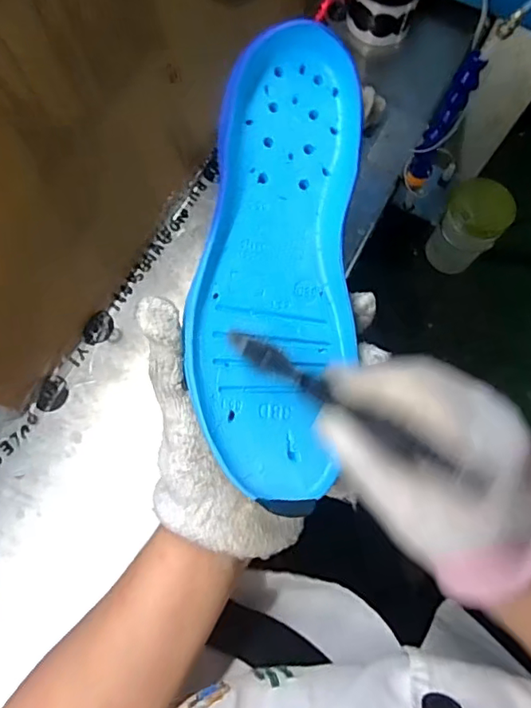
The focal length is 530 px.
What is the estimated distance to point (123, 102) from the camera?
1.305 ft

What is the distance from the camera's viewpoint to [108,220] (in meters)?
0.461

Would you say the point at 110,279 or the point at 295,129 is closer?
the point at 295,129

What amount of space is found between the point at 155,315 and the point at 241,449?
85 mm

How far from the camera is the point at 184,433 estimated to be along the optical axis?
299 mm

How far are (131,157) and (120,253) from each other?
0.326 ft

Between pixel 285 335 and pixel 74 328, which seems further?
pixel 74 328

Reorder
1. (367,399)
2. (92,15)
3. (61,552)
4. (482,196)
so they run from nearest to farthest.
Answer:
(367,399)
(92,15)
(61,552)
(482,196)

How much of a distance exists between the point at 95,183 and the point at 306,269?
0.219 meters

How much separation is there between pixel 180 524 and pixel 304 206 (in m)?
0.190

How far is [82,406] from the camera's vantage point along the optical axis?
0.511 metres

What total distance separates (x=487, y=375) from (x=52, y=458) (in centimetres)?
96.0

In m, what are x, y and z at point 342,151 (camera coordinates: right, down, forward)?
(0.045, -0.118, 0.294)

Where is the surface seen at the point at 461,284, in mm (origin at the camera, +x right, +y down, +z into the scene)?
(428, -155, 1134)

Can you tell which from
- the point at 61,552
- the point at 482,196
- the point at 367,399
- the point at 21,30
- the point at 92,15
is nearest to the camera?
the point at 367,399

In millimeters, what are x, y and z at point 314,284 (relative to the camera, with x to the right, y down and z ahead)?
(29, -41, 304)

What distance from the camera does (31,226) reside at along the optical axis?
1.271 ft

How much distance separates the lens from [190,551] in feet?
1.027

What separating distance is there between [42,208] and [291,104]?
0.672 feet

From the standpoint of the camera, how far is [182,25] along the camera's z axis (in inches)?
15.99

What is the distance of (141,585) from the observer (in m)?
0.310

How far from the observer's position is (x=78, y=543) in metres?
0.497

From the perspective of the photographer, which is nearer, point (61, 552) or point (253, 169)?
point (253, 169)
